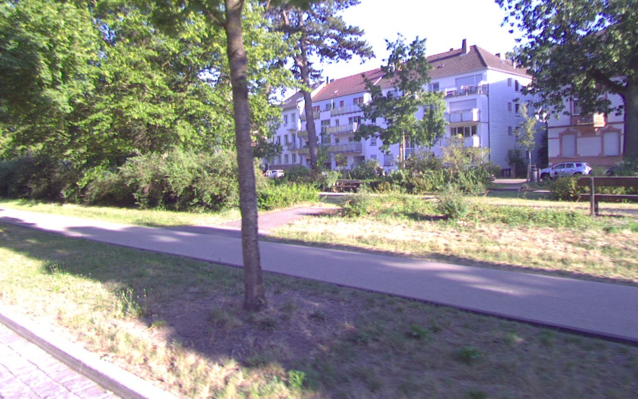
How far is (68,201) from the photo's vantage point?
68.0 feet

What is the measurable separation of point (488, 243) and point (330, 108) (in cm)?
6278

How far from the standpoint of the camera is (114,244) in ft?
29.1

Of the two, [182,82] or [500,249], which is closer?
[500,249]

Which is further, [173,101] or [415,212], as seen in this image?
[173,101]

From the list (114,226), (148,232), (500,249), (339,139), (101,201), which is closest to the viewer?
(500,249)

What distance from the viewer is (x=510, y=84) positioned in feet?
175

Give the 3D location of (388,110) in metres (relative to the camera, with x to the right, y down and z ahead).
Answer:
(6.70, -8.31, 44.19)

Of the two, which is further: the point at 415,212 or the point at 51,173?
the point at 51,173

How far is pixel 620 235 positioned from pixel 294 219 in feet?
23.5

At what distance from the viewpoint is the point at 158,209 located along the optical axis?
1617 cm

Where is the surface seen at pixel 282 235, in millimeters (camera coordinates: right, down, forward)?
(-788, 742, 10024)

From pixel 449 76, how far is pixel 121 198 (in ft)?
145

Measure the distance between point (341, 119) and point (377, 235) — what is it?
5932 centimetres

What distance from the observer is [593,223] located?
8.19 m

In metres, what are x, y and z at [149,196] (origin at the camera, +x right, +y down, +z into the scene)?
(-5.79, -0.12, 16.00)

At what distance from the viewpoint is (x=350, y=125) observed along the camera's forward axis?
221 ft

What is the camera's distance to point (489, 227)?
8.66 m

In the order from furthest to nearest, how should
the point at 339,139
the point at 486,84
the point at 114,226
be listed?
1. the point at 339,139
2. the point at 486,84
3. the point at 114,226

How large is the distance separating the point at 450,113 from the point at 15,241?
48472 millimetres

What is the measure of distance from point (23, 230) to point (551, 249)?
493 inches

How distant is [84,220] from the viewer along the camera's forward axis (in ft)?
49.5

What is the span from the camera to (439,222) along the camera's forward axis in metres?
9.71
